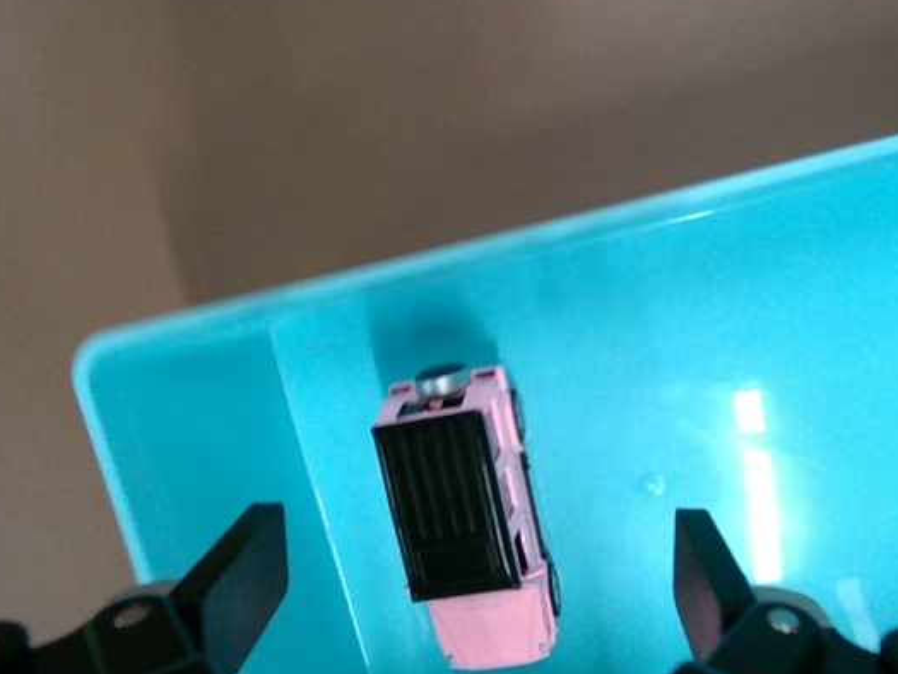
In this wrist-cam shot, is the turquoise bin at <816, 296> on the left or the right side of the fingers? Right
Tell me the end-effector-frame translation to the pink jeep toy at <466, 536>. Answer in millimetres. Left 11 mm, down 38 mm, forward 65 mm
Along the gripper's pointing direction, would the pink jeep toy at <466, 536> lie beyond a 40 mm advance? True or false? True
